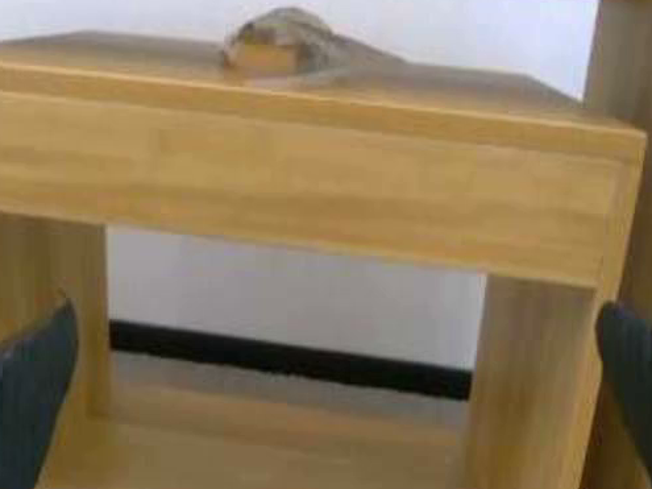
> camera to pixel (257,172) distance pls
19.6 inches.
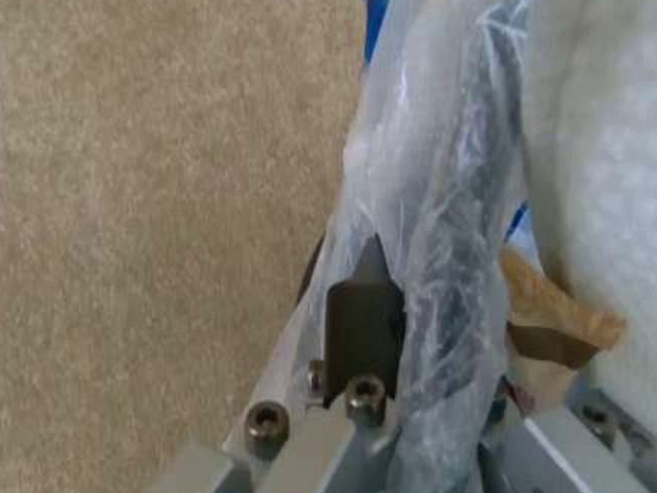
> camera to pixel (284,267) distance pls
18.8 inches.
